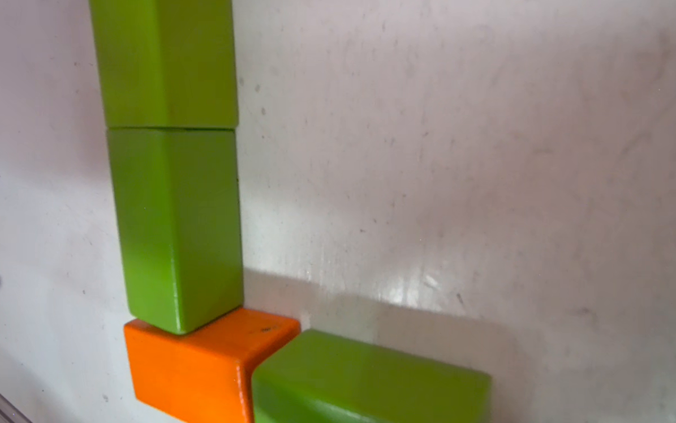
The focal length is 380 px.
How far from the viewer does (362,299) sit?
0.119 m

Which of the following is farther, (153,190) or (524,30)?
(153,190)

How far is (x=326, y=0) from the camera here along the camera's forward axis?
0.357 feet

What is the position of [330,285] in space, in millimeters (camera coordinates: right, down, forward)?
(-2, 23, 125)

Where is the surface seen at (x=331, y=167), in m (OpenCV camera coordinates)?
(-0.002, -0.012, 0.117)

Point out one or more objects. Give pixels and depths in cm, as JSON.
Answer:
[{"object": "orange block", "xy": [193, 375], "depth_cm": 12.5}]

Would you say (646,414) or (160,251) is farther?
(160,251)

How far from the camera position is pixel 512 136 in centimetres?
9.0

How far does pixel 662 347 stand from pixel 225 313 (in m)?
0.129

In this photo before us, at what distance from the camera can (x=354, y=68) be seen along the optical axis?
107mm

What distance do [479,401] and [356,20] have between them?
3.84 inches

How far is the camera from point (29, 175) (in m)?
0.220

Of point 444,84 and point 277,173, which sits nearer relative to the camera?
point 444,84

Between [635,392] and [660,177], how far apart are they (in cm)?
4.6

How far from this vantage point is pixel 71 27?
17.5 cm

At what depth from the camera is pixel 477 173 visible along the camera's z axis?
0.312 ft

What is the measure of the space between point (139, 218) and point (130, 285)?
26mm

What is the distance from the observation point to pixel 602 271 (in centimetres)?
8.5
